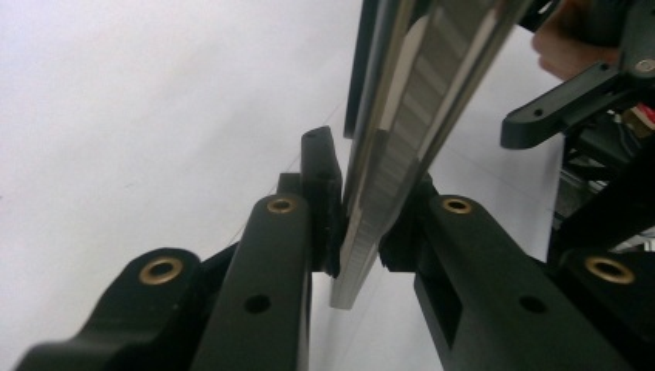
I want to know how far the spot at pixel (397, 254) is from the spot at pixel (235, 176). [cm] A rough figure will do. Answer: Roughly 16 centimeters
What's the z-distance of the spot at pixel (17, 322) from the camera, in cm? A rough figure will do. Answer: Roughly 16 centimeters
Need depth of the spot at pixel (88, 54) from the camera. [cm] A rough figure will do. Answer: Roughly 25 centimeters
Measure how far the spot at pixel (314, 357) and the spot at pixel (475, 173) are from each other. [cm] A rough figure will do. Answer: Roughly 20 centimeters
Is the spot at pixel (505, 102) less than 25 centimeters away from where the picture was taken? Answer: No
